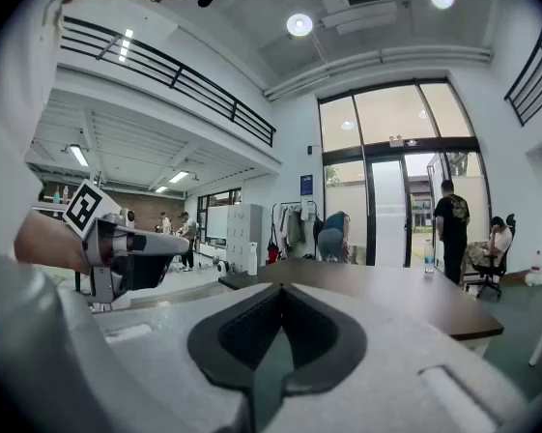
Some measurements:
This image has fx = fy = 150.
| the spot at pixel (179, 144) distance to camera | 8.2 ft |
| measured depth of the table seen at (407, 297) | 1.4 ft |
